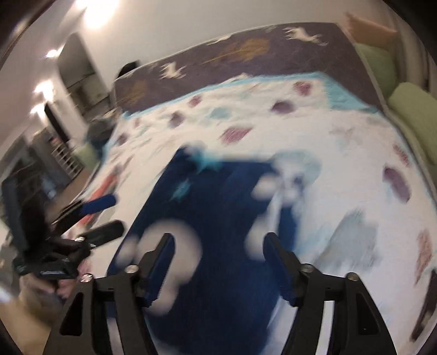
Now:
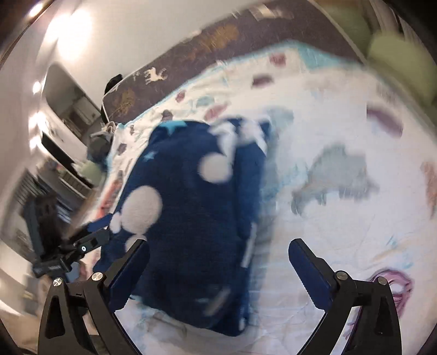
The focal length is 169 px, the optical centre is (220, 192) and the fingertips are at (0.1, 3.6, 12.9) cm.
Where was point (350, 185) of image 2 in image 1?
[360, 258]
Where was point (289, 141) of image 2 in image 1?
[314, 196]
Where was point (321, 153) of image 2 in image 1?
[342, 219]
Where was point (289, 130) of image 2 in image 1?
[314, 182]
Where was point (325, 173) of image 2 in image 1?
[343, 242]
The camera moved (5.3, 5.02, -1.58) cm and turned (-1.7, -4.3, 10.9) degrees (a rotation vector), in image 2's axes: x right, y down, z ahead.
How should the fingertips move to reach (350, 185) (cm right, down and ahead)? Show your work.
Match in image 1: (360, 258)
Lens distortion: too large to triangulate
Depth by eye ≈ 15.3 cm
Right of the camera ≈ 15.1 cm
Down from the camera ≈ -0.8 cm
From the fingertips = (right, down, depth) - fingertips = (15.1, -0.8, 15.3) - (0.1, 3.6, 12.9) = (15.0, -4.4, 2.4) cm
Between the fingers? no
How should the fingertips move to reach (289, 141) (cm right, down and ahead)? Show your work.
Match in image 1: (314, 196)
Lens distortion: too large to triangulate
Depth by eye ≈ 23.1 cm
Right of the camera ≈ 10.4 cm
Down from the camera ≈ -7.6 cm
From the fingertips = (right, down, depth) - fingertips = (10.4, -7.6, 23.1) - (0.1, 3.6, 12.9) = (10.3, -11.2, 10.2) cm
Between the fingers? no
